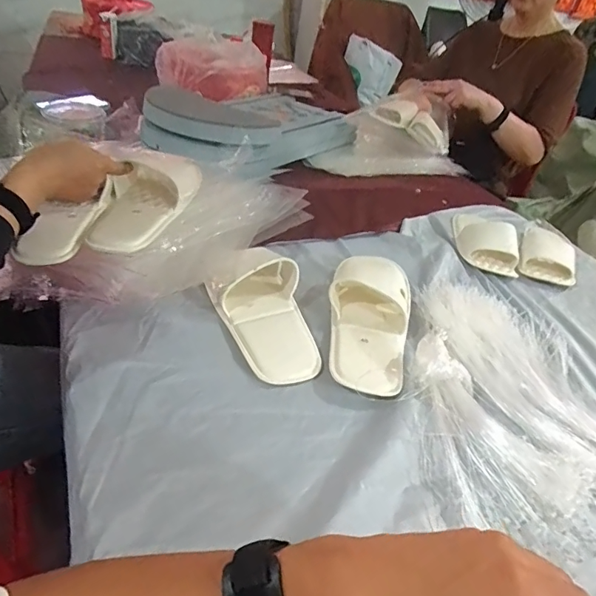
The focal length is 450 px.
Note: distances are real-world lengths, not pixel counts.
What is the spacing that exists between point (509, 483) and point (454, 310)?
0.872 ft

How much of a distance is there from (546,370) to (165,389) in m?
0.485

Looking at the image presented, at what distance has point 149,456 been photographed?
430 millimetres

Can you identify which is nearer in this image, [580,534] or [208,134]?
[580,534]

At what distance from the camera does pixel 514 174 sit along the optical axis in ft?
4.458

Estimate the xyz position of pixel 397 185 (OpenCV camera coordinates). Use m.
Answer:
(0.226, -0.257, 1.022)

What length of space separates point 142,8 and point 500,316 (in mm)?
1632

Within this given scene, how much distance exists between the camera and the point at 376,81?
2311mm

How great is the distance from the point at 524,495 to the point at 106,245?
0.533 meters

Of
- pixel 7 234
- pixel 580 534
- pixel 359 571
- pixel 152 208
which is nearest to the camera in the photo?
pixel 359 571

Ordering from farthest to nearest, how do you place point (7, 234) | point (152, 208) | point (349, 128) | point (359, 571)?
point (349, 128), point (152, 208), point (7, 234), point (359, 571)

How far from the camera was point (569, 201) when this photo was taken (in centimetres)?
140.2

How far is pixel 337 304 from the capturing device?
0.628 meters

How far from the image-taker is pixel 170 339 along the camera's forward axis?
557 millimetres

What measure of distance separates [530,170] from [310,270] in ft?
3.289

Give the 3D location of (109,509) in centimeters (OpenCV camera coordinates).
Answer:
(-16.4, 18.4, 39.1)

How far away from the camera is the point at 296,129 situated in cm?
103.6

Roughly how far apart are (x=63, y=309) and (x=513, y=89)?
4.187 ft

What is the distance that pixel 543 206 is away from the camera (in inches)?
54.57

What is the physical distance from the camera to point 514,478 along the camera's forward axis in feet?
1.453

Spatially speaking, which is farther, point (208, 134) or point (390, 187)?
point (390, 187)

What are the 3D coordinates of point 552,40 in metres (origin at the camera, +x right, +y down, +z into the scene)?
(0.693, -0.701, 1.221)

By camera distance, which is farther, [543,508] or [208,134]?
[208,134]
